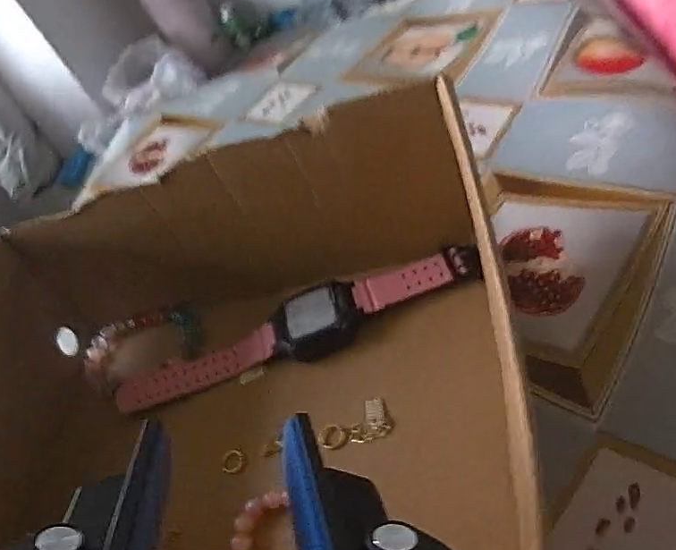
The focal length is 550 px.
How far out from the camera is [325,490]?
0.298 ft

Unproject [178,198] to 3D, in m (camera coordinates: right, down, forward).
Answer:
(-0.085, -0.041, 0.284)

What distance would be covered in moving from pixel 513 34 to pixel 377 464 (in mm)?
365

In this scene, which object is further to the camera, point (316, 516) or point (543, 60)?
point (543, 60)

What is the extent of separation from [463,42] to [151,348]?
368 mm

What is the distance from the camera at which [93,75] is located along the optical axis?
1590mm

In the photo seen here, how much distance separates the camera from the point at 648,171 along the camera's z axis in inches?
10.92

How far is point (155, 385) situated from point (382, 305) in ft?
0.46

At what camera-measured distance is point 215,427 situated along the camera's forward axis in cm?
28.6

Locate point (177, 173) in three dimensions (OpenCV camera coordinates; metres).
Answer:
(-0.082, -0.053, 0.272)

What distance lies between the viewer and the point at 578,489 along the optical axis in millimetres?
202

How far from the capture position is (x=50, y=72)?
1499 mm

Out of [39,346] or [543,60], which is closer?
[39,346]

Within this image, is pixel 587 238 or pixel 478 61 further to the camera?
pixel 478 61

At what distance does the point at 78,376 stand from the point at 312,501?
12.45 inches

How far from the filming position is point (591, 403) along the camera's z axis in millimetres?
222

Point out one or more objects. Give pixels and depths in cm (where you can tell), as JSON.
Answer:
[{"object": "pink watch", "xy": [301, 332], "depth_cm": 28.9}, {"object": "blue-grey patterned cloth", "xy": [659, 359], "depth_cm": 21.6}, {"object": "multicoloured bead bracelet", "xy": [140, 332]}, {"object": "pink bead bracelet", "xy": [261, 542]}, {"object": "open cardboard box", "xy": [239, 198], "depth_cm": 28.3}, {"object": "gold ring", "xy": [234, 463]}]

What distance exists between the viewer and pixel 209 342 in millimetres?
328
